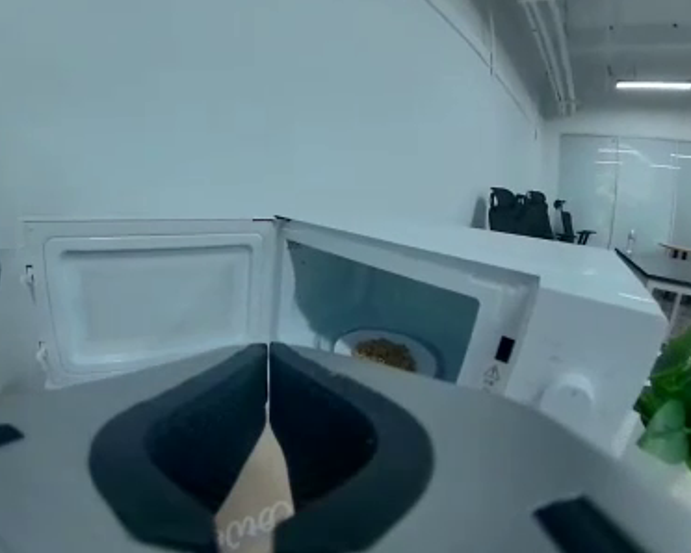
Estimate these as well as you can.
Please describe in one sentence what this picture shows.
A gripper is positioned in front of a white microwave with its door open and a plate of food inside, with black chairs, a table and green leaves visible to the right.
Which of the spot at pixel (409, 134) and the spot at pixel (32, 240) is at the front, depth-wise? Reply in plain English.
Of the spot at pixel (409, 134) and the spot at pixel (32, 240), nearest the camera position is the spot at pixel (32, 240).
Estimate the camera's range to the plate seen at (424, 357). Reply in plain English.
The plate seen at (424, 357) appears at a camera distance of 455 mm.
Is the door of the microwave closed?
No, it is open.
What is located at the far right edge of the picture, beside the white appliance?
A plant with green leaves.
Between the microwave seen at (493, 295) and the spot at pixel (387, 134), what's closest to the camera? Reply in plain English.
From the camera's viewpoint, the closer of the microwave seen at (493, 295) and the spot at pixel (387, 134) is the microwave seen at (493, 295).
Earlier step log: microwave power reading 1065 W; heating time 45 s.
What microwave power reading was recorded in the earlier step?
1065 W.
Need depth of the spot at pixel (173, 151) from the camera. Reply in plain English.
The camera is separated from the spot at pixel (173, 151) by 531 mm.
